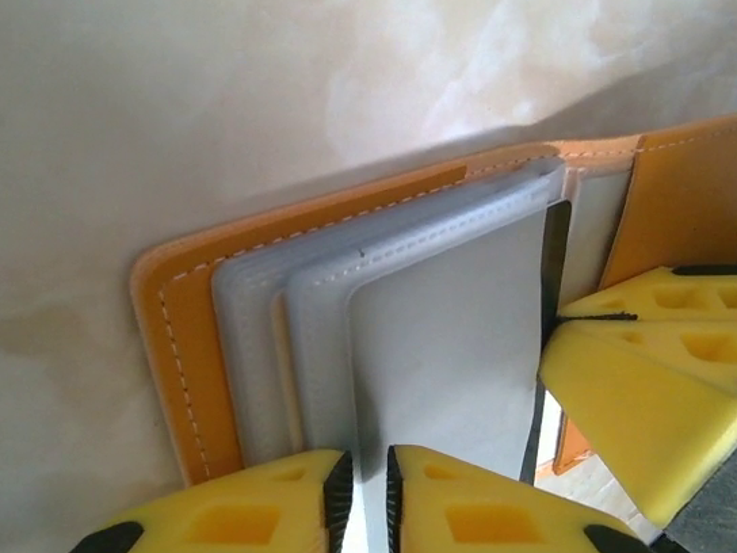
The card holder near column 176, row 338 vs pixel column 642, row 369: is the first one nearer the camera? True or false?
True

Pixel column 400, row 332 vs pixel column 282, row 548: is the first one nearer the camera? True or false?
False

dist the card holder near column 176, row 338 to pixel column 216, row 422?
1.7 centimeters

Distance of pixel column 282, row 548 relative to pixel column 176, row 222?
4.2 centimeters

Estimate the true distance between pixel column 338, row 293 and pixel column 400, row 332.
1.8 centimeters

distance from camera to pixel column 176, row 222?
6.9 centimeters

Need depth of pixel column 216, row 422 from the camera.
8.1 centimeters

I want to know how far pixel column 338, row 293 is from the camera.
7.6 centimeters

